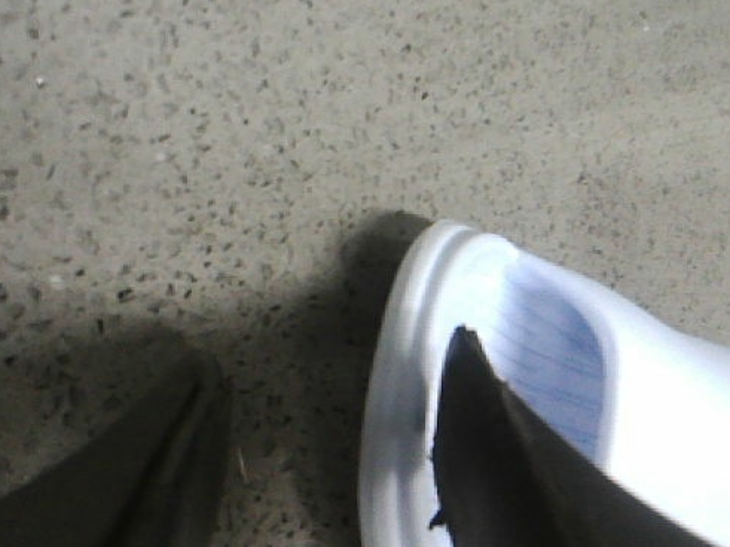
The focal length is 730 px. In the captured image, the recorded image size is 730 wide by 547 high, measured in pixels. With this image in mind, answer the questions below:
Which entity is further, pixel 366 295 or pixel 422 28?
pixel 422 28

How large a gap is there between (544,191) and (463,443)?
12.6 centimetres

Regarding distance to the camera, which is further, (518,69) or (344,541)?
(518,69)

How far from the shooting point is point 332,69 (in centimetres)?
16.7

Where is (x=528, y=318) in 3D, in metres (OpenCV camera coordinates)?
(0.037, 0.010, 0.168)

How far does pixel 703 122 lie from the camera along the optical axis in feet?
1.002

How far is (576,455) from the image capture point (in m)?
0.091

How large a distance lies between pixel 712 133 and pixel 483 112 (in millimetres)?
156

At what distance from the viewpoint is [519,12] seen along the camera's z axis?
0.221 metres

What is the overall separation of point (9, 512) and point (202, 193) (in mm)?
79

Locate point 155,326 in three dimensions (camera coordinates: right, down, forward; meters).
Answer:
(-0.038, 0.009, 0.131)

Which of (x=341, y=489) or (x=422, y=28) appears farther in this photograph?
(x=422, y=28)

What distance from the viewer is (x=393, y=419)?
142 mm

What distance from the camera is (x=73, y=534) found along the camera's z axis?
6.9 cm

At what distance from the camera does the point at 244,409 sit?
14.2cm

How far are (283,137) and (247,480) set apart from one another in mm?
70

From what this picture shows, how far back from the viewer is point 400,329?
5.77 inches

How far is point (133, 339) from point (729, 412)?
0.137 meters

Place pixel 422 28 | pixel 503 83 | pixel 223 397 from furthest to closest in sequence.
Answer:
pixel 503 83 → pixel 422 28 → pixel 223 397

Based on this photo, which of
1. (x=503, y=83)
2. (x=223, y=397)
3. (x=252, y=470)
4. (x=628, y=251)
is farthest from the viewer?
(x=628, y=251)

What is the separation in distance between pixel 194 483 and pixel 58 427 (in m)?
0.033

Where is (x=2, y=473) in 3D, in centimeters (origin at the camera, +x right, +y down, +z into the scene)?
(-5.5, 3.0, 11.2)

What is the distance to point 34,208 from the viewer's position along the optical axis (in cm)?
11.9
